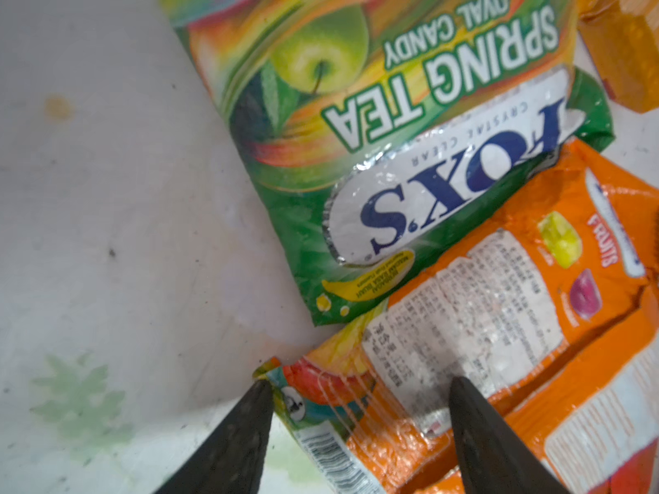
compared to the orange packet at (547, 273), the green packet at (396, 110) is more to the left in this shot.
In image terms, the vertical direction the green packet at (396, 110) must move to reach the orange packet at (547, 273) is down.
